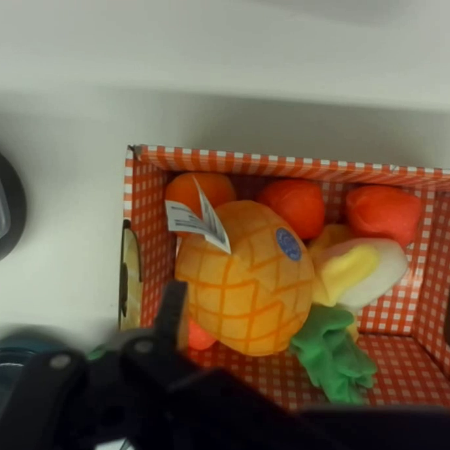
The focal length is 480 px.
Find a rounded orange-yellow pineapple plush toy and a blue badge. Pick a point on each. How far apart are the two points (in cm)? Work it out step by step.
Rounded orange-yellow pineapple plush toy: at (251, 285), depth ~ 27.2 cm
Blue badge: at (289, 245), depth ~ 29.2 cm
Gap in the image plane ~ 3.3 cm
Depth gap = 29.2 - 27.2 = 2.0 cm
Distance = sqrt(gap in the image plane**2 + depth gap**2) = sqrt(3.3**2 + 2.0**2) = 3.9 cm
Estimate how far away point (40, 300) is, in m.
0.419
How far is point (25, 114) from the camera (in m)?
0.383
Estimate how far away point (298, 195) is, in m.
0.345
